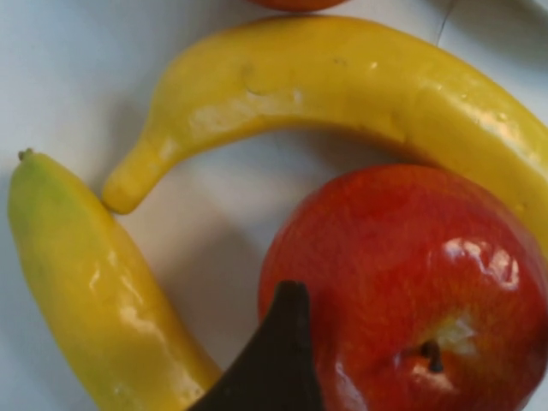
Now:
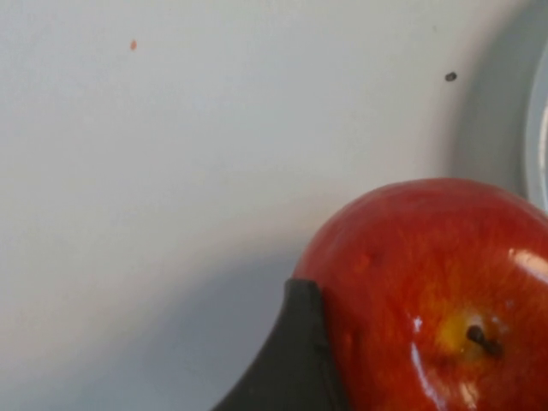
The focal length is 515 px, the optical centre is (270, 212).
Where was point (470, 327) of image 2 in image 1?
moved
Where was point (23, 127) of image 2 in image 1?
out of view
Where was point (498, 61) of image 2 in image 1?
out of view
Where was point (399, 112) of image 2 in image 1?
out of view
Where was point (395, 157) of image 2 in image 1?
out of view
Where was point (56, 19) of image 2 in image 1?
out of view
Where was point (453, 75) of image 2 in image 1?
out of view
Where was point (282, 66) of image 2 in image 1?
out of view
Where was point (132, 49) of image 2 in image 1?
out of view
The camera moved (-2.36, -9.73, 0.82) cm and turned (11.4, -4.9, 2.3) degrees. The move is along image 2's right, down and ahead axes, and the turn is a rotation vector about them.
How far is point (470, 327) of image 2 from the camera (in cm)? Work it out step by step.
Match in image 1: it moved, so can't triangulate
Depth ≈ 9.0 cm
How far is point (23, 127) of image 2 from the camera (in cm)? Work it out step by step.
Match in image 1: out of view, so can't triangulate
Depth ≈ 20.0 cm
